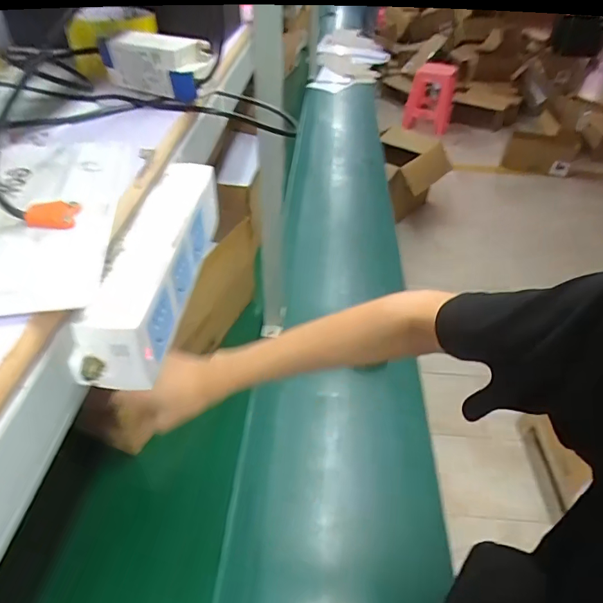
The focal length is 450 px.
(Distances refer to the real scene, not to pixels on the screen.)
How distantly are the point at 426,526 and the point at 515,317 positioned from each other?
528 mm

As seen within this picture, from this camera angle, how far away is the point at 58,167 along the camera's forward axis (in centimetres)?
27.1

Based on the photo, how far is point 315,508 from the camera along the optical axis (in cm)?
74.2

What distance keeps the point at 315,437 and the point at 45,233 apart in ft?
2.260

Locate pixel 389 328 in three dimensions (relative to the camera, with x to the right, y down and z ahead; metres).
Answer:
(0.088, 0.027, 0.448)

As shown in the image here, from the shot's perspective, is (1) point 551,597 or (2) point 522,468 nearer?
(1) point 551,597

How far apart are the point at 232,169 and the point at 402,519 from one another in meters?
0.921

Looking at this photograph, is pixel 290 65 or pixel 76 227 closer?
pixel 76 227

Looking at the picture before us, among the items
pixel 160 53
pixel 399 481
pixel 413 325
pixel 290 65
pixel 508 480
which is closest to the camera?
pixel 160 53

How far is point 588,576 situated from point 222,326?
2.511 ft

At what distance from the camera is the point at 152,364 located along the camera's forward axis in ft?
0.768

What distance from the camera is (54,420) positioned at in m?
0.217

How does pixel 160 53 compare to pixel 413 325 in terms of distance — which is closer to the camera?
pixel 160 53

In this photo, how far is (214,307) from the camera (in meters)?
0.937

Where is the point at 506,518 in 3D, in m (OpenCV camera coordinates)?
(0.633, 0.670, 1.384)

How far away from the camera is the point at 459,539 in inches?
53.33

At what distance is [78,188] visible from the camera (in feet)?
0.835

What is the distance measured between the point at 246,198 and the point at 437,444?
1.081 meters

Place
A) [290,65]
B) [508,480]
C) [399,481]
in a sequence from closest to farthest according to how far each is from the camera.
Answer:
[399,481]
[508,480]
[290,65]

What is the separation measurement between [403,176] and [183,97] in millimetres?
2295

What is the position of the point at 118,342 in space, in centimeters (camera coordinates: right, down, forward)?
(-8.8, 2.0, 21.5)

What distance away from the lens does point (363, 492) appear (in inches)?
30.29

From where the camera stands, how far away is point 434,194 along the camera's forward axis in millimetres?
2625
